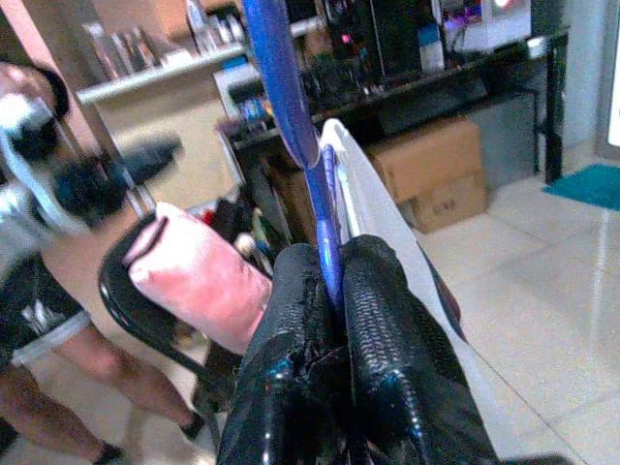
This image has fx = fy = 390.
**Question:** Distance of the spot at pixel (389,317) from camera < 150mm?
**Answer:** yes

**Question:** How far is the spot at pixel (344,306) from me, looking through this camera in millimetres?
**Answer:** 70mm

**Question:** From this vantage point, how far off is the spot at pixel (136,300) in millimetres?
**Answer:** 742mm

